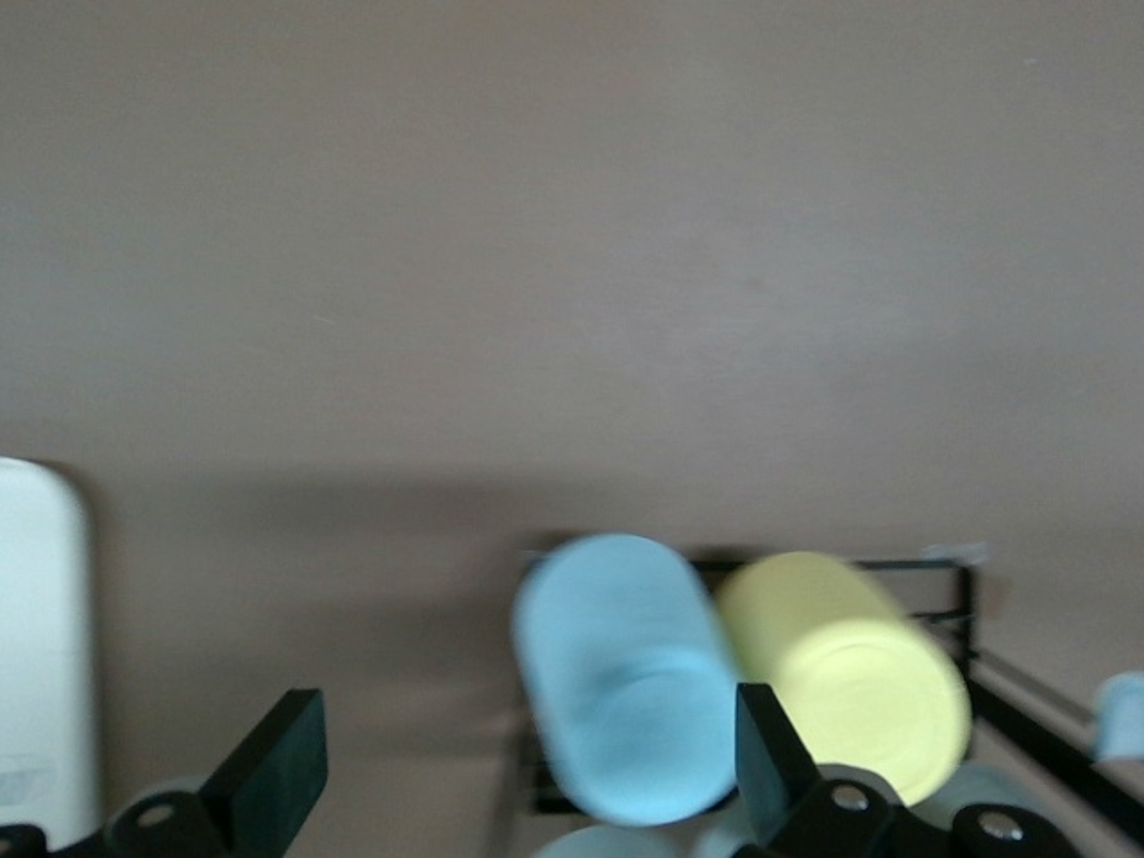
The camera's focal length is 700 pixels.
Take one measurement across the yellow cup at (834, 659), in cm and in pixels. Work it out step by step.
Physical size ≈ 9.6 cm
Endpoints: (746, 567), (946, 776)
Size in pixels = √((946 − 746)² + (776 − 567)²) = 289 px
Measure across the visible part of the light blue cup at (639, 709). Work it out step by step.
Physical size ≈ 11.0 cm
Endpoints: (586, 539), (675, 820)
Size in pixels = √((675 − 586)² + (820 − 539)²) = 295 px
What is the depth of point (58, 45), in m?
0.342
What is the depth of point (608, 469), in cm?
35.6
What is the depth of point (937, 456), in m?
0.357
